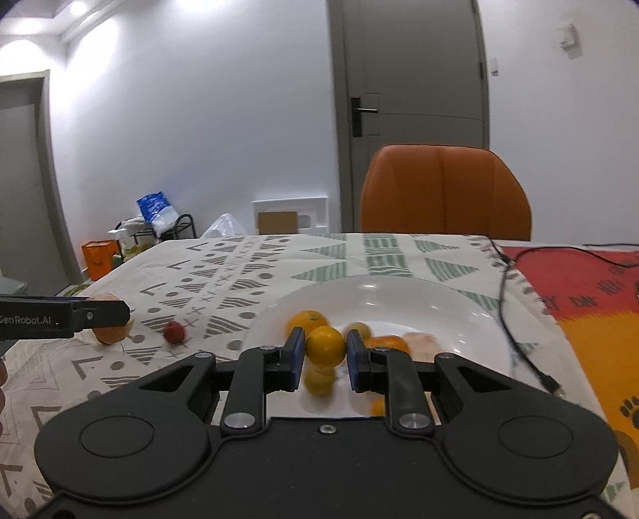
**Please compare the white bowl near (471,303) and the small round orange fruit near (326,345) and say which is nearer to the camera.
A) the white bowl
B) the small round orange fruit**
B) the small round orange fruit

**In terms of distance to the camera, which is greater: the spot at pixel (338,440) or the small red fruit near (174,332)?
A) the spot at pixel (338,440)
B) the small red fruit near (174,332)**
B) the small red fruit near (174,332)

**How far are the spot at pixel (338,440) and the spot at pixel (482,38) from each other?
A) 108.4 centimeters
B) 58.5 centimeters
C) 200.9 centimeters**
C) 200.9 centimeters

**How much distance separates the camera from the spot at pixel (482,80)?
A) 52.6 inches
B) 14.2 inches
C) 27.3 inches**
A) 52.6 inches

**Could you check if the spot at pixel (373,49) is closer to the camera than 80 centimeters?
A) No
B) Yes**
A) No

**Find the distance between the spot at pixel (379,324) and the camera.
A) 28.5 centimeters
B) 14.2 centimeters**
A) 28.5 centimeters

